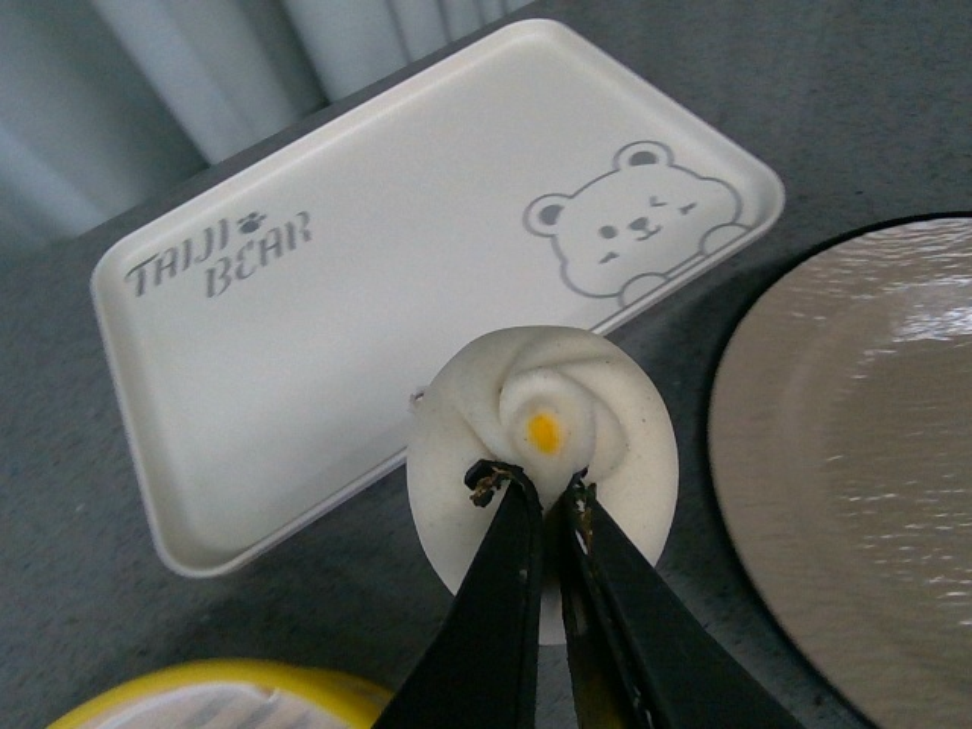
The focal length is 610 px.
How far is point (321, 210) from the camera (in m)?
0.417
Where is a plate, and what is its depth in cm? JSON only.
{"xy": [842, 413], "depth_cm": 25.2}
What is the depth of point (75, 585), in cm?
29.9
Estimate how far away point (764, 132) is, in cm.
37.6
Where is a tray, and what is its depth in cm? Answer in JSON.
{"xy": [521, 186], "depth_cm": 39.5}
